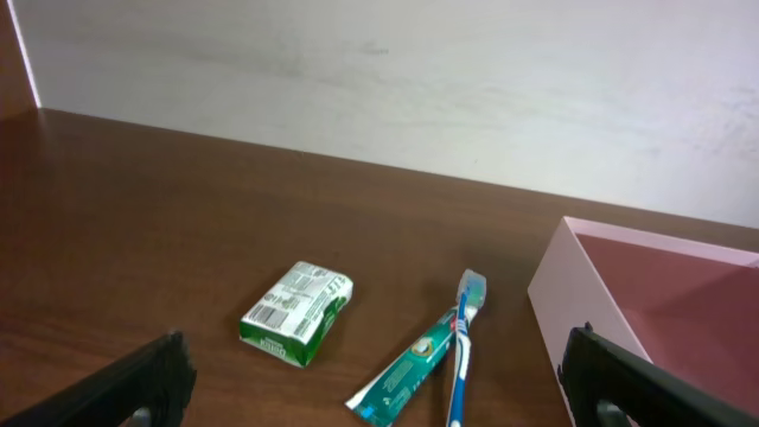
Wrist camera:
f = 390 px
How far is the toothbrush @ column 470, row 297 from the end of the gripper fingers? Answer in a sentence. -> Right now, the toothbrush @ column 470, row 297 is 25 cm from the gripper tips.
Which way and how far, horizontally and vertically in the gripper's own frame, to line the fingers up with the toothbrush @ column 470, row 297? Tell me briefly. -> Shift 8 cm to the right and 14 cm down.
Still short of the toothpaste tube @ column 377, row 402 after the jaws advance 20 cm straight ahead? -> no
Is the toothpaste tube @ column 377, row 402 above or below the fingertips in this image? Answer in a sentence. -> The toothpaste tube @ column 377, row 402 appears below the fingertips in the image.
